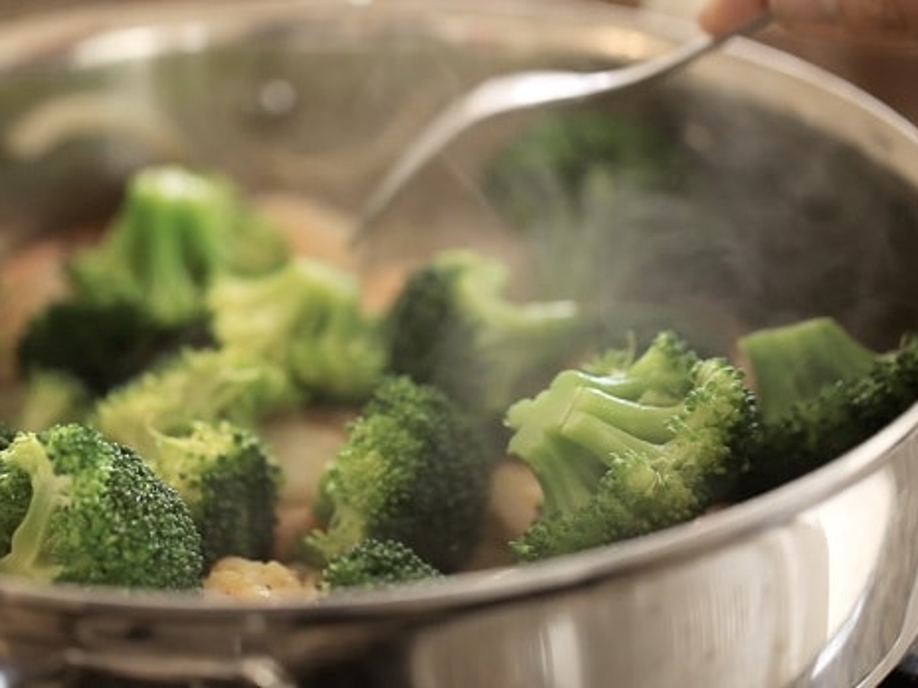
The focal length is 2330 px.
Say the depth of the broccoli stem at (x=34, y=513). 45.0 centimeters
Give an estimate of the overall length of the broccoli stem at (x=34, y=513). 2.6 centimeters
